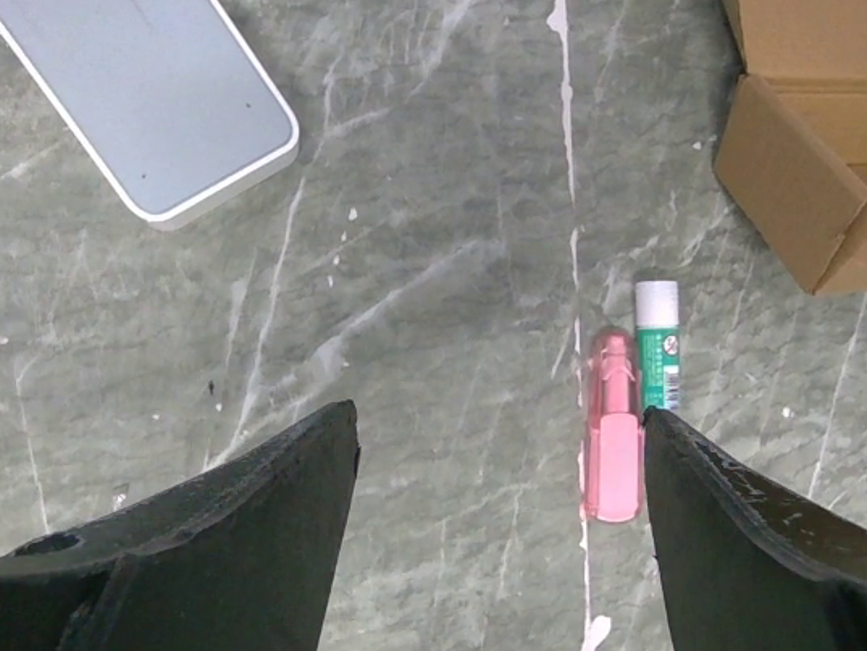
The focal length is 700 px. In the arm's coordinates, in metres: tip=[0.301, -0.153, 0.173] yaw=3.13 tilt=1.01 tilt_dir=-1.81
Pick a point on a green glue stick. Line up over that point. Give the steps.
Green glue stick: pixel (656, 293)
Spot straight below the gripper: (386, 404)
Gap right in the picture ≈ 0.118 m
Gap up in the picture ≈ 0.052 m
Picture right, in the arm's axes = (cos(yaw), sin(yaw)) = (cos(3.13), sin(3.13)) = (-1.000, 0.012)
Picture up, in the arm's axes = (-sin(yaw), cos(yaw)) = (-0.012, -1.000)
Move = gap right · picture right + gap up · picture up = 0.118 · (-1.000, 0.012) + 0.052 · (-0.012, -1.000) = (-0.119, -0.051) m
Goal = tip + move = (0.301, -0.153) + (-0.119, -0.051) = (0.182, -0.204) m
Distance to move = √((-0.119)² + (-0.051)²) = 0.129 m
Lined up before the move (within 0.02 m)? 0.129 ≥ 0.02, so no
